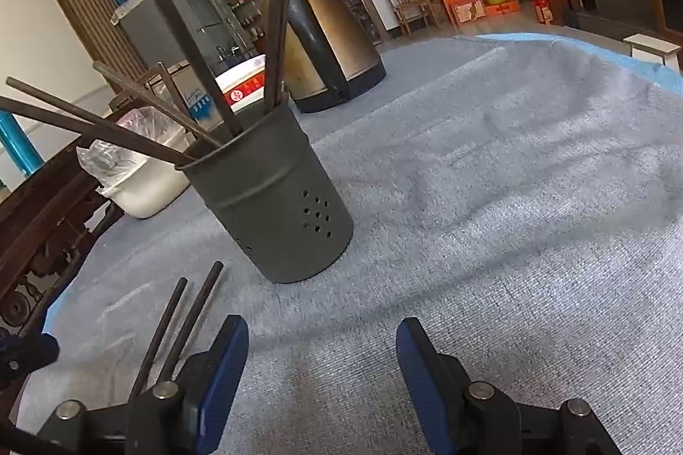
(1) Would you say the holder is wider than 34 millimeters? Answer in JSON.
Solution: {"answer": true}
